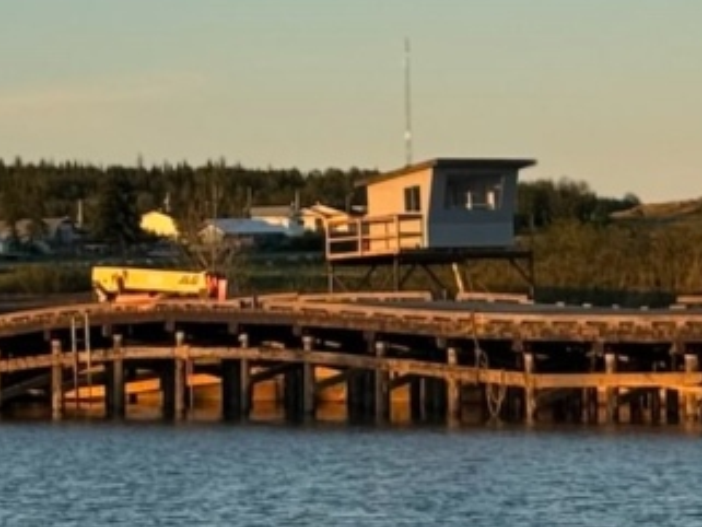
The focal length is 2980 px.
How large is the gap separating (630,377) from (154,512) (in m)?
26.9

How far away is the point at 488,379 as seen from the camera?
79096 millimetres

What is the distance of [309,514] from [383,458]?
15.8 meters

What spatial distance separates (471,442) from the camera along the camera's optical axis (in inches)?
2800

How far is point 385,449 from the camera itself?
228 feet

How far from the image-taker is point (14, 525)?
48.3m

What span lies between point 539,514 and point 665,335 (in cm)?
2675

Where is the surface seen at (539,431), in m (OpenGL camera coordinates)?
(4.73, -4.24, -74.85)

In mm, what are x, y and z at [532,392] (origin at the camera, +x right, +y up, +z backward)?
(4823, -3430, -79043)

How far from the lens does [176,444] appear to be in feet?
240

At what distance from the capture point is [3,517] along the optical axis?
50.1 metres

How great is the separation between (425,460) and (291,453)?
4.41 m

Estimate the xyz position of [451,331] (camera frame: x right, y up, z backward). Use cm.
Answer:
(266, -179, -7858)

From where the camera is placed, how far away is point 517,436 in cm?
7332

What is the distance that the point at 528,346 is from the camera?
258ft

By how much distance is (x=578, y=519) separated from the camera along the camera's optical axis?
48.9m
